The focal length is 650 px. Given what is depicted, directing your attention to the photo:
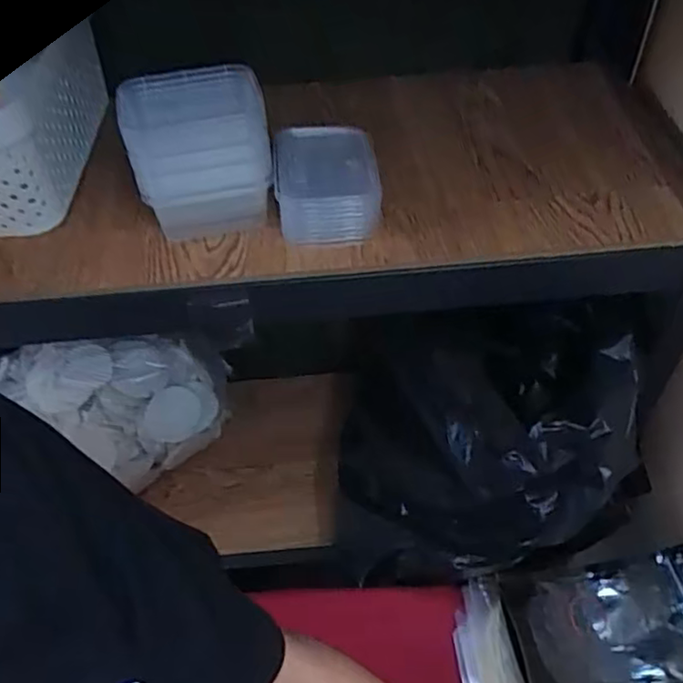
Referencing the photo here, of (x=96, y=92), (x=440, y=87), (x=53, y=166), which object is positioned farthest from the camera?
(x=440, y=87)

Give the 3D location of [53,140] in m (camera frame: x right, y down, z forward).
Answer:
(-0.256, -0.179, 0.582)

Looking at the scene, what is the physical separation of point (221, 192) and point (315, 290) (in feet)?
0.351

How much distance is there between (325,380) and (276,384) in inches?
3.27

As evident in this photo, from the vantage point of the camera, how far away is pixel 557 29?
698 millimetres

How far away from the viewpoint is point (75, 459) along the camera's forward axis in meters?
0.332

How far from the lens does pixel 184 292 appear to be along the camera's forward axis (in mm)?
528

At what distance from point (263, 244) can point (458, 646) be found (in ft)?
1.357

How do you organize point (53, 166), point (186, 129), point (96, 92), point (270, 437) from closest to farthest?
point (186, 129) < point (53, 166) < point (96, 92) < point (270, 437)

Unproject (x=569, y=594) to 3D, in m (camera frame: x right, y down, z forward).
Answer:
(0.214, 0.237, 0.614)

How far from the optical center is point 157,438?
0.883 m

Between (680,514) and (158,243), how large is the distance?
0.555 meters

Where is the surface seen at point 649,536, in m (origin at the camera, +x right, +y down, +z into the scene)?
(0.310, 0.196, 0.658)

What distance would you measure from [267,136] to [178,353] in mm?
435

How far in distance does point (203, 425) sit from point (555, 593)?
51.3 cm

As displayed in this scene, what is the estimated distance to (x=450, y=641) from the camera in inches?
24.60

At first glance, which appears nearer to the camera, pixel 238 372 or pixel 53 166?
pixel 53 166

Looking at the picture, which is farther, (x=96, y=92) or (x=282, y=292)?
(x=96, y=92)

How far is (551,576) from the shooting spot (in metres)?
0.631

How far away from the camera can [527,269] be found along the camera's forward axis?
53.7cm

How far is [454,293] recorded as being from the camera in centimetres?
54.6

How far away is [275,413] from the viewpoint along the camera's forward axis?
106.7 cm

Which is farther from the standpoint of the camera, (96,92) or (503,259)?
(96,92)
